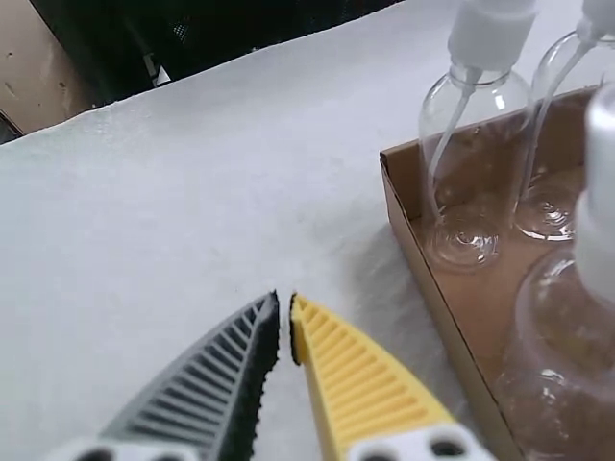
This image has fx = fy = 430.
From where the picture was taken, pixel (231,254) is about 25.7 cm away.
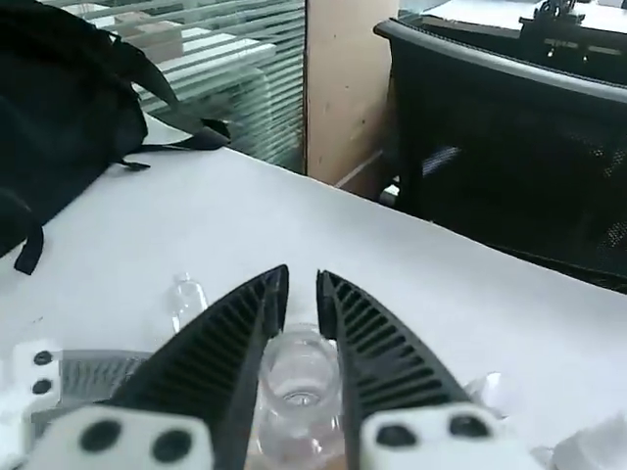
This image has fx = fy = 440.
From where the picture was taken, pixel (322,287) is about 14.0 cm away.
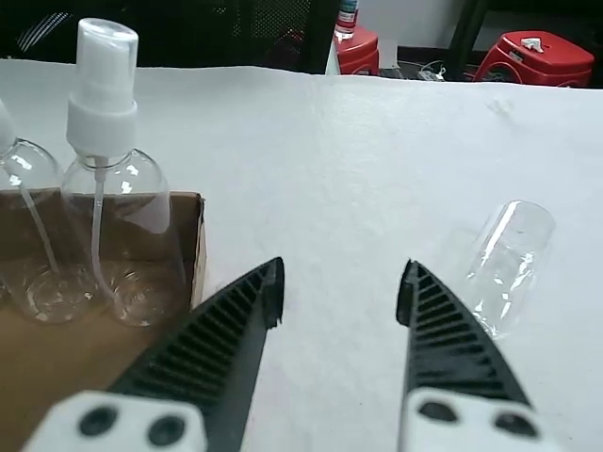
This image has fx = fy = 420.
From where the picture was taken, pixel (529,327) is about 25.1 cm away.
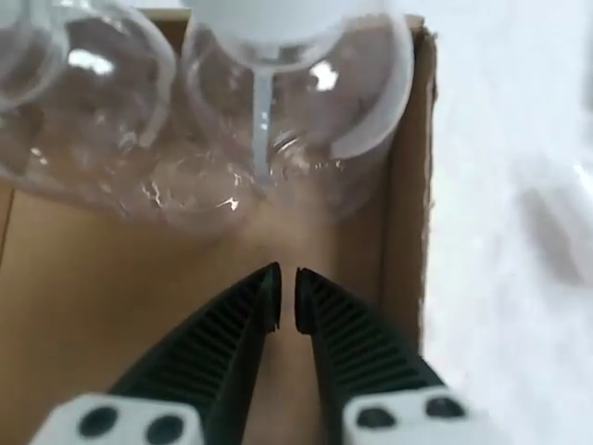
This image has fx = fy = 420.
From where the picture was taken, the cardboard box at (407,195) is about 12.9 cm away.
